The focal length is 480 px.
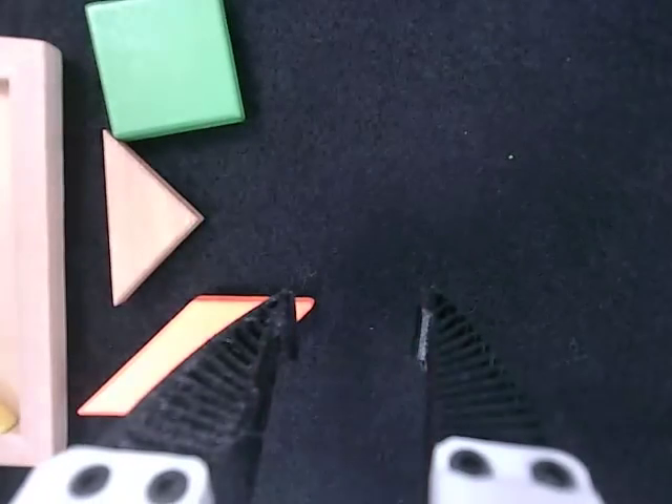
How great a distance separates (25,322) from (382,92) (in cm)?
12.3

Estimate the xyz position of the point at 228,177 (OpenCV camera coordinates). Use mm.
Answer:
(-30, -19, 141)

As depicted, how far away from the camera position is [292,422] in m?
0.15

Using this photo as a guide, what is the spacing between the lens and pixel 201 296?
14.3cm

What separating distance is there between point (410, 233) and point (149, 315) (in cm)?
8.3

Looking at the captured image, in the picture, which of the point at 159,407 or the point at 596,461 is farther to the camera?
the point at 596,461

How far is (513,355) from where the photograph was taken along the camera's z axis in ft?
0.50

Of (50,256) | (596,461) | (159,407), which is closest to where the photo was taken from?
(159,407)

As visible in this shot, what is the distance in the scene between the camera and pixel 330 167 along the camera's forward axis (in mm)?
142

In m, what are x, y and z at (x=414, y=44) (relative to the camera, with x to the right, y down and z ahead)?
(0.025, -0.058, 0.140)

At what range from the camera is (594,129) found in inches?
5.72

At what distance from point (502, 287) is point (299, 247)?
6.4cm

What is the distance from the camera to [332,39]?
0.454ft

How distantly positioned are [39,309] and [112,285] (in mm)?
22

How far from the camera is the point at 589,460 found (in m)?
0.16

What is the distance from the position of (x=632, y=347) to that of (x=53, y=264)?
0.588 ft

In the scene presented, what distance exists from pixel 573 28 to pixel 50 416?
191 millimetres

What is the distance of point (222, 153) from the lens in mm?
140

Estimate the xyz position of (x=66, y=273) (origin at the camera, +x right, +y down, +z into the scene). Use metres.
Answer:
(-0.078, 0.009, 0.142)

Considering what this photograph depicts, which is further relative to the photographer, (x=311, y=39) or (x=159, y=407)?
(x=311, y=39)

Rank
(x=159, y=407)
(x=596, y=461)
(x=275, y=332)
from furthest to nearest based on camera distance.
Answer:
1. (x=596, y=461)
2. (x=275, y=332)
3. (x=159, y=407)

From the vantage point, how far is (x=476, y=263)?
148 millimetres

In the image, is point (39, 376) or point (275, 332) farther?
point (39, 376)
